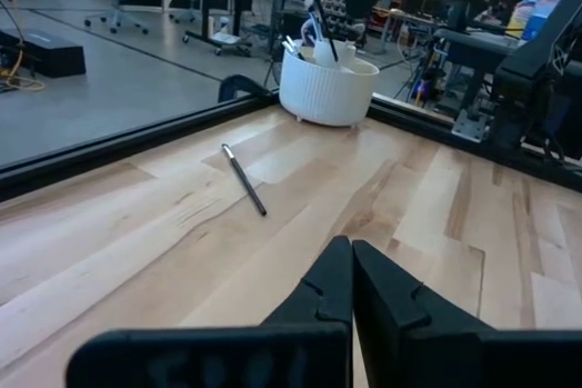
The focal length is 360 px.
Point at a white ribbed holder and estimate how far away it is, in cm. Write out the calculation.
Location: (324, 93)
Edge pixels: (281, 78), (369, 98)
Span in the image = sqrt((369 - 281)^2 + (98 - 78)^2) = 90 px
Real span: about 13.7 cm
Distance = focal length * real span / span in the image = 360 * 13.7 / 90 = 54.8 cm
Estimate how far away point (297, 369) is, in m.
0.04
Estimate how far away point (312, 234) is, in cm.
32.4
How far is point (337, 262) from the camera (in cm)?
8.6
